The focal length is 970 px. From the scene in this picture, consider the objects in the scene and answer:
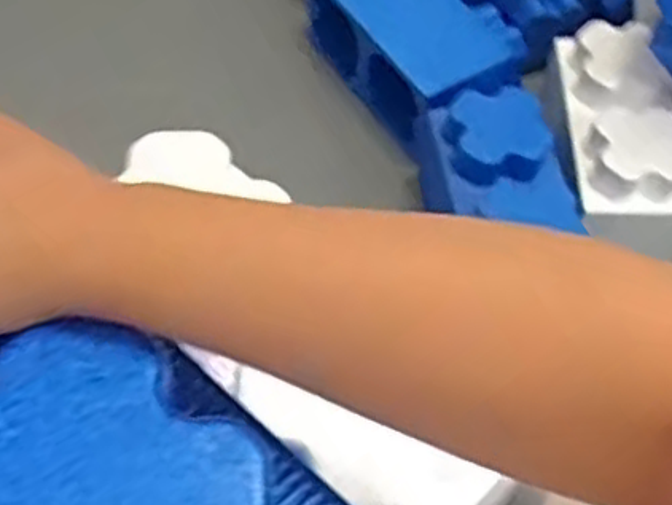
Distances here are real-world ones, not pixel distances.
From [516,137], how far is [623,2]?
0.40 metres

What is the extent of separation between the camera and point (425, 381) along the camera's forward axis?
0.31 meters

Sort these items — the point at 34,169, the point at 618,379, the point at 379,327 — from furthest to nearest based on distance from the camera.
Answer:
the point at 34,169 → the point at 379,327 → the point at 618,379

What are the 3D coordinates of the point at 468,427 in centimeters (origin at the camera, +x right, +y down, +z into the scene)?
(4.3, 5.7, 31.1)

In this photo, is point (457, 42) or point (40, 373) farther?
point (457, 42)

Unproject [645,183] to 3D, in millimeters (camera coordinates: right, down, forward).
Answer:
(378, -84, 1160)

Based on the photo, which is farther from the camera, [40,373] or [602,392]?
[40,373]

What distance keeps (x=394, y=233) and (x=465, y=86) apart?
0.96 metres

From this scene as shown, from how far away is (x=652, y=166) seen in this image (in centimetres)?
115.9

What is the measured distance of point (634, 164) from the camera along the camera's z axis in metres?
1.16

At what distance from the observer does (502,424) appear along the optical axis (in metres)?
0.30

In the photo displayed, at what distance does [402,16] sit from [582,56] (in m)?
0.26

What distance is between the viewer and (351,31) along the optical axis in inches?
53.44

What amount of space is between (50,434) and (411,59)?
104.6 cm

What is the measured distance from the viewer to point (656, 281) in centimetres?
28.8

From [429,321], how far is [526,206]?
877 mm

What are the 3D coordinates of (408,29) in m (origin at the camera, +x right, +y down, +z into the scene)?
(0.100, -0.307, 1.329)

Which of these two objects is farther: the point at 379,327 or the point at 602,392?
the point at 379,327

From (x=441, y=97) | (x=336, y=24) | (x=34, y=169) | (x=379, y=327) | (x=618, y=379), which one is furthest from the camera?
(x=336, y=24)

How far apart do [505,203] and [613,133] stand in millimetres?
167

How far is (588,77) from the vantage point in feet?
4.12

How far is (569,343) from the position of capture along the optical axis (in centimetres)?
28.4

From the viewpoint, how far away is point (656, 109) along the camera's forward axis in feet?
3.97
